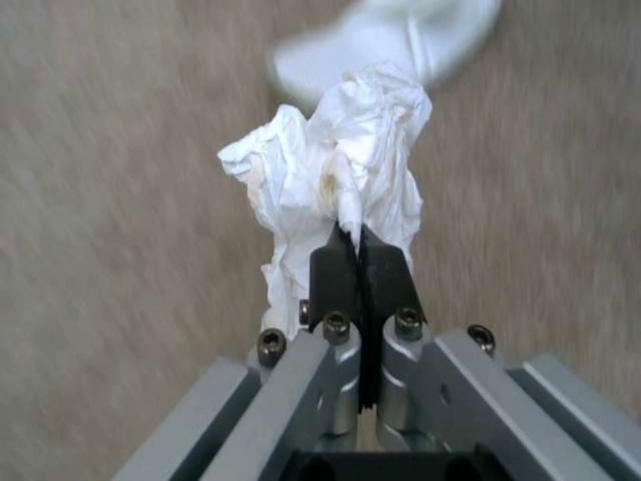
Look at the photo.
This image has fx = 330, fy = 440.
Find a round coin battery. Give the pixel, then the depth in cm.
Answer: Not in frame
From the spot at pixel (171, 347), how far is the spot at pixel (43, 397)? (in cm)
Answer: 6.9cm
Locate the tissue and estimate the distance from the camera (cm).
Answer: (334, 173), 14.5cm
